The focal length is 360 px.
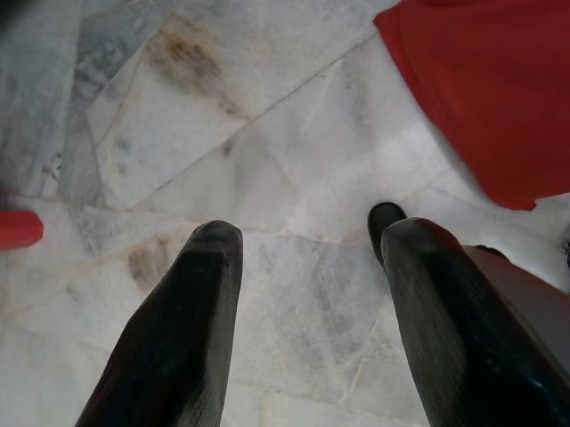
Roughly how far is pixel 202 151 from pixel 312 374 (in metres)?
0.46

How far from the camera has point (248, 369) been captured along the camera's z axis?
691mm

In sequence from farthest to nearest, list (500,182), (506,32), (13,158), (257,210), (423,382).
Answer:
(13,158) > (257,210) > (500,182) > (506,32) > (423,382)

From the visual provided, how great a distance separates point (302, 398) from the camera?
674 mm

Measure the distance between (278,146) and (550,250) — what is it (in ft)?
1.57

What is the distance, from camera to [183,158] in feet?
2.24

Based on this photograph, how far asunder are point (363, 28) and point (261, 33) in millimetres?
177

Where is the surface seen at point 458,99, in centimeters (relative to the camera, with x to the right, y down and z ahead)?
(23.1, -15.5, 48.7)

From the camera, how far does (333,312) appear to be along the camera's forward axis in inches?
25.64

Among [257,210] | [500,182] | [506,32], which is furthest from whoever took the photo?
[257,210]

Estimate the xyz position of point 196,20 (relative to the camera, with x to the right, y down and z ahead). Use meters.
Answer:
(-0.167, -0.353, 0.653)

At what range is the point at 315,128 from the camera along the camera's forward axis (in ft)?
2.07

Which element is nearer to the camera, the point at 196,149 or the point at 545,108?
the point at 545,108

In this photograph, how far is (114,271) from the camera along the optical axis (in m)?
0.74

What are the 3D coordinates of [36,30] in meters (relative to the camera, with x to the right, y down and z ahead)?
(-0.512, -0.371, 0.728)

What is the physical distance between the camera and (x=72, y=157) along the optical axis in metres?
0.73

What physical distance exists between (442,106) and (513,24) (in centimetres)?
15.9

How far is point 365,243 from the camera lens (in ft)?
2.07

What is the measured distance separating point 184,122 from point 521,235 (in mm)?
615

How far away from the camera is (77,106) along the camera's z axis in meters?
0.72

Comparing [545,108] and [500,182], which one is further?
[500,182]

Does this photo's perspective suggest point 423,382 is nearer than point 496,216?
Yes

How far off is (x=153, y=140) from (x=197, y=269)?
68.3 cm
